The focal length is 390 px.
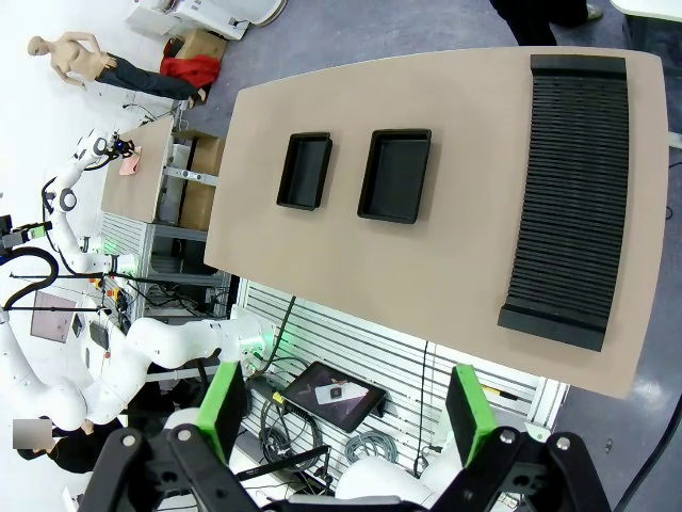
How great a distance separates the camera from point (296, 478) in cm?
104.5

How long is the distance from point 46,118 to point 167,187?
5.035 feet

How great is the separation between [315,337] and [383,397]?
27.1 centimetres

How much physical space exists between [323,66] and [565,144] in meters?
1.975

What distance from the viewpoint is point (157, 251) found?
259.7cm

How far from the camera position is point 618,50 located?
47.3cm

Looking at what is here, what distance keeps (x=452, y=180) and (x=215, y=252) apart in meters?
0.781

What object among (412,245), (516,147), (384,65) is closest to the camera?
(516,147)

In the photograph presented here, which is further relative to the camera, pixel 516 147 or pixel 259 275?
pixel 259 275

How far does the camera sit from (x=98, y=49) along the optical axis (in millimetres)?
2235

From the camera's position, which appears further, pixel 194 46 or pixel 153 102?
pixel 153 102

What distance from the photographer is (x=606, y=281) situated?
0.486 metres

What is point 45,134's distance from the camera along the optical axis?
2.489 m

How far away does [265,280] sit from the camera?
39.44 inches

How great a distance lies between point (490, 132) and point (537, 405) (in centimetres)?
54.9

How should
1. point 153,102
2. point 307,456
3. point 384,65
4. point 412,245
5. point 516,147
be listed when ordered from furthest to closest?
point 153,102, point 307,456, point 384,65, point 412,245, point 516,147

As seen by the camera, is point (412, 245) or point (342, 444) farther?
point (342, 444)

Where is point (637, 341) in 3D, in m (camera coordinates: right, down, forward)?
(0.467, 0.119, 0.460)

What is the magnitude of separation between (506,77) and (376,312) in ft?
1.774

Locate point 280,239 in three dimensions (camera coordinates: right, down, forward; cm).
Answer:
(-15.5, -6.9, 97.6)

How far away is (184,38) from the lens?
281.1cm

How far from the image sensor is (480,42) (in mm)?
1521

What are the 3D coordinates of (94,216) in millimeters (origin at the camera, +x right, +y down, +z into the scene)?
(-2305, -469, 3029)
